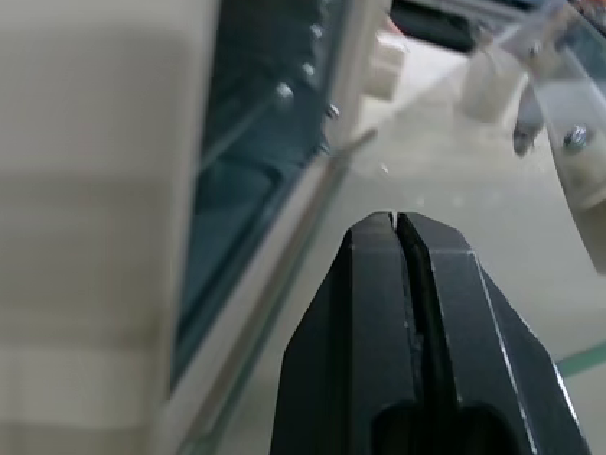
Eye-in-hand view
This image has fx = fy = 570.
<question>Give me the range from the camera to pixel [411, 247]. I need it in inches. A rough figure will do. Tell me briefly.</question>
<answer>3 inches or so.</answer>
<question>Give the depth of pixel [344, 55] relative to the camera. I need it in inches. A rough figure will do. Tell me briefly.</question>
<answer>Looks like 14 inches.</answer>
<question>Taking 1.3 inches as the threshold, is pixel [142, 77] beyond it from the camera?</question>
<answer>yes</answer>
